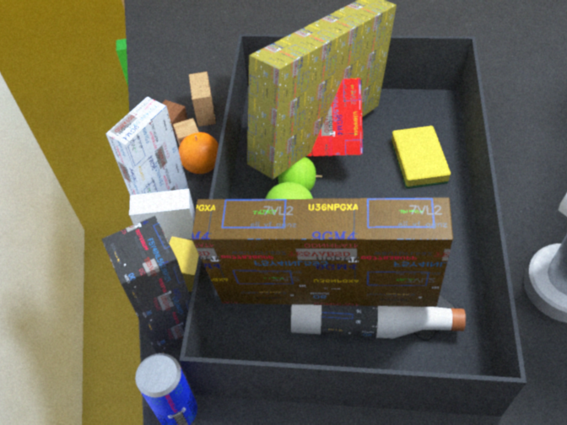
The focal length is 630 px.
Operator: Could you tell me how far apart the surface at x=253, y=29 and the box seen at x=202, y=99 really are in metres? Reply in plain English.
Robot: Around 0.285 metres.
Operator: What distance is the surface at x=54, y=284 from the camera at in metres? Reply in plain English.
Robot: Its depth is about 1.669 metres.
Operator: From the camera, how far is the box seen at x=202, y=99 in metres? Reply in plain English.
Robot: Its depth is about 1.084 metres.
